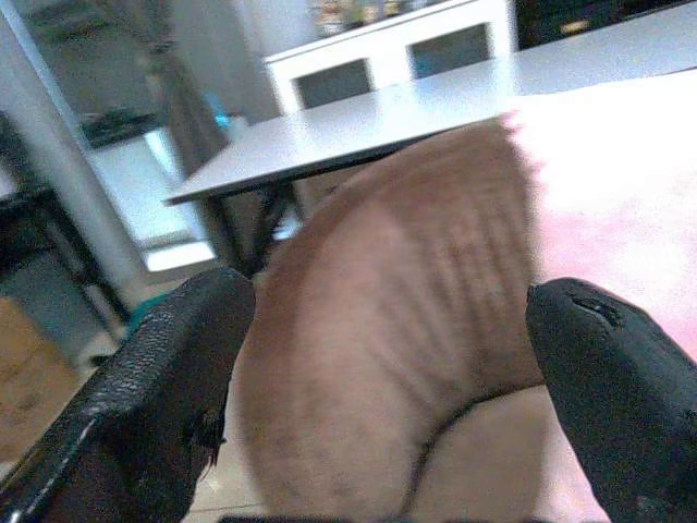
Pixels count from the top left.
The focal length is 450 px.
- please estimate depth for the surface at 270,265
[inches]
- 23.0 in
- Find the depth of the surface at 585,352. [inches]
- 3.1 in
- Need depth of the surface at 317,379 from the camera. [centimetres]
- 46.9 cm
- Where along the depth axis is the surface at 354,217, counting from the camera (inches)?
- 23.3 in
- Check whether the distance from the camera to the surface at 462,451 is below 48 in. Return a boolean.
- True
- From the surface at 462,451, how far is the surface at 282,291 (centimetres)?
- 32.3 cm
